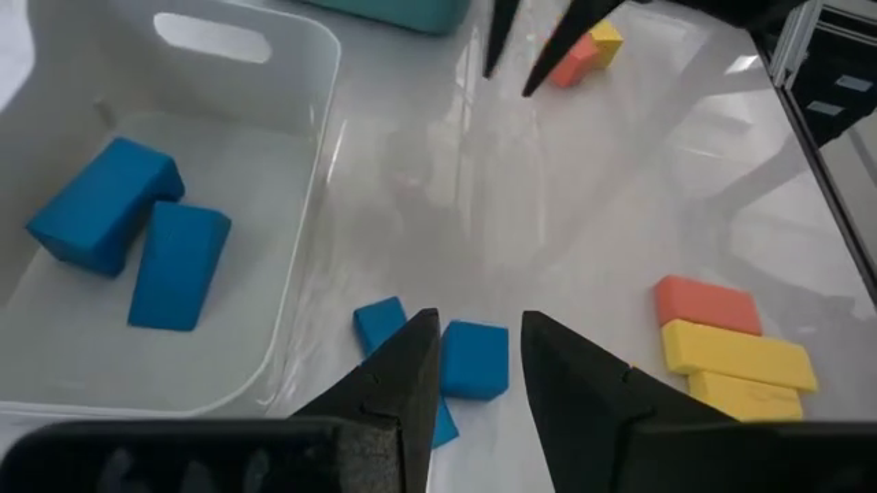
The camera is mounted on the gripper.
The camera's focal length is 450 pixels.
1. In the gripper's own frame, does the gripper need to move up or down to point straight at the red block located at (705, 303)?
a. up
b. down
b
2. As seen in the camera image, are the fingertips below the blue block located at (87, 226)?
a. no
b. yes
b
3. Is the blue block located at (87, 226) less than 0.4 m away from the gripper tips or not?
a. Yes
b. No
a
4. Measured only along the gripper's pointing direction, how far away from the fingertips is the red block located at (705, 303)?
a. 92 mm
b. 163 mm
b
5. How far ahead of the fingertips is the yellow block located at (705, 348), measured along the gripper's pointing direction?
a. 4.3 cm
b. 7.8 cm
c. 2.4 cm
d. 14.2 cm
d
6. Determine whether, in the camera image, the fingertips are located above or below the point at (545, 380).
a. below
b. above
b
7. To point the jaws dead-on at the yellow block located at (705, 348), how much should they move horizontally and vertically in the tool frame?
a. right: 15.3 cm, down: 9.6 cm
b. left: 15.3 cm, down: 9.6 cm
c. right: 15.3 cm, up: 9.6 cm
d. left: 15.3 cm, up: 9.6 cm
a
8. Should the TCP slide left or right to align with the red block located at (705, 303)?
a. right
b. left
a
